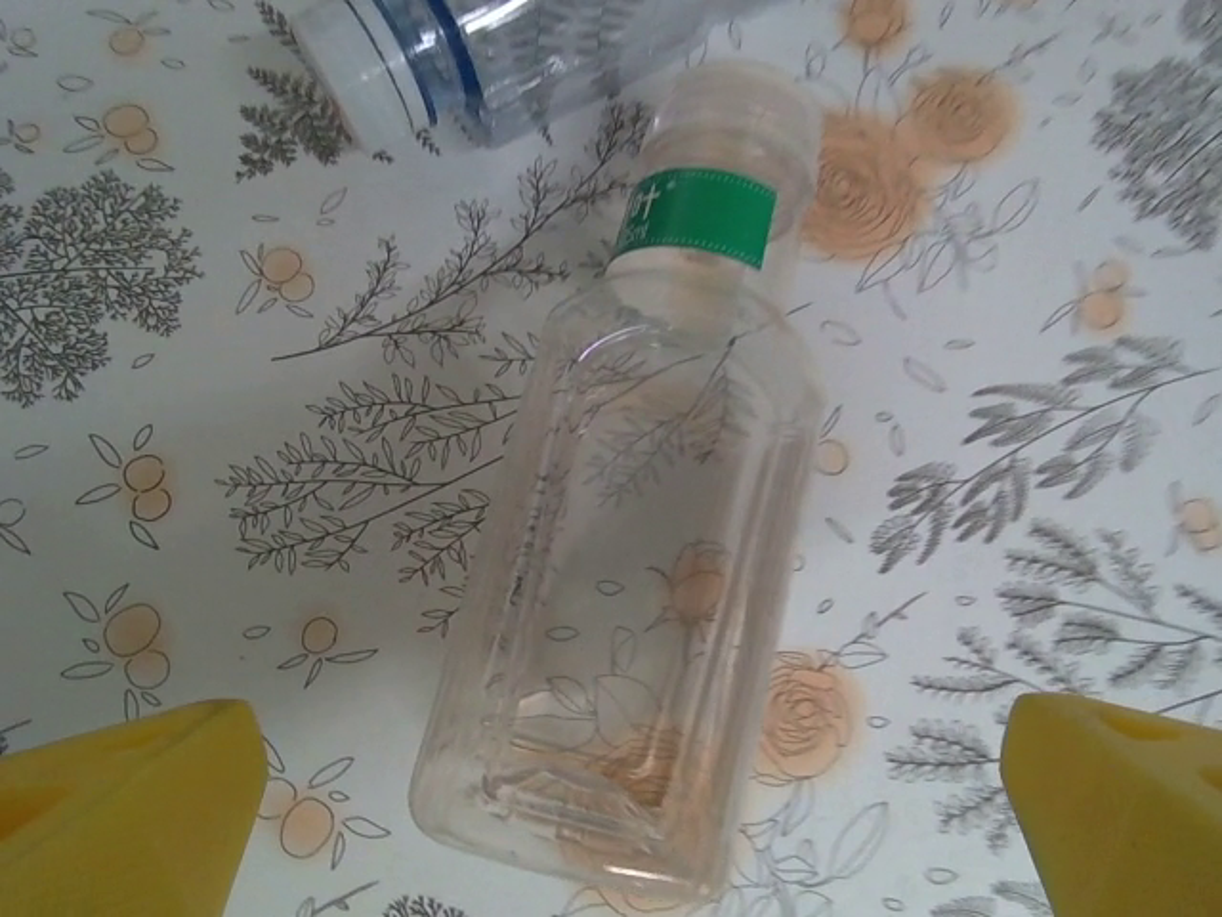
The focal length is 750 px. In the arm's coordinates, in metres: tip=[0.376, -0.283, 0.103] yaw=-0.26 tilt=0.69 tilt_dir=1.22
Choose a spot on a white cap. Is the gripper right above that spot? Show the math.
White cap: at (350, 46)
Going straight down, the gripper lands at: (603, 690)
Error right in the picture ≈ -0.055 m
Error up in the picture ≈ 0.135 m
Picture right, in the arm's axes = (cos(yaw), sin(yaw)) = (cos(-0.26), sin(-0.26)) = (0.966, -0.257)
Picture up, in the arm's axes = (-sin(yaw), cos(yaw)) = (0.257, 0.966)
Move = error right × picture right + error up × picture up = -0.055 × (0.966, -0.257) + 0.135 × (0.257, 0.966) = (-0.018, 0.145) m
Target = tip + move = (0.376, -0.283) + (-0.018, 0.145) = (0.358, -0.138) m
Length of the move = √((-0.018)² + 0.145²) = 0.146 m
Lined up (within 0.02 m)? 0.146 ≥ 0.02, so no
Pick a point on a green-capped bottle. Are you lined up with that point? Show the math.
Green-capped bottle: at (587, 755)
Going straight down, the gripper lands at: (603, 690)
Error right in the picture ≈ -0.003 m
Error up in the picture ≈ -0.014 m
Picture right, in the arm's axes = (cos(yaw), sin(yaw)) = (cos(-0.26), sin(-0.26)) = (0.966, -0.257)
Picture up, in the arm's axes = (-sin(yaw), cos(yaw)) = (0.257, 0.966)
Move = error right × picture right + error up × picture up = -0.003 × (0.966, -0.257) + (-0.014) × (0.257, 0.966) = (-0.006, -0.013) m
Target = tip + move = (0.376, -0.283) + (-0.006, -0.013) = (0.370, -0.296) m
Length of the move = √((-0.006)² + (-0.013)²) = 0.014 m
Lined up (within 0.02 m)? 0.014 < 0.02, so yes
